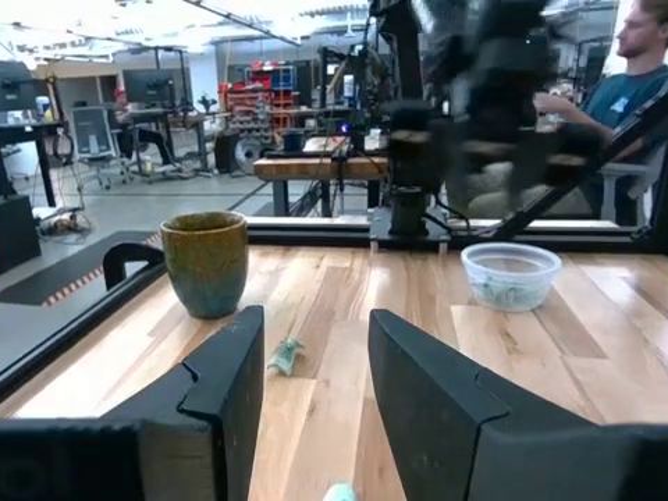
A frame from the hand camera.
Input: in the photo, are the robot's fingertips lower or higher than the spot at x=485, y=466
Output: higher
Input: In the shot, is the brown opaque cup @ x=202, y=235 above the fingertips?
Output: yes
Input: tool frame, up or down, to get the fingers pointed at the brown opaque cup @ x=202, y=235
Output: down
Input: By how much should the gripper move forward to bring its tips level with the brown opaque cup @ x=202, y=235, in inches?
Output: roughly 14.9 inches
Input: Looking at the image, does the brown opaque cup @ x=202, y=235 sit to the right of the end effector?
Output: no
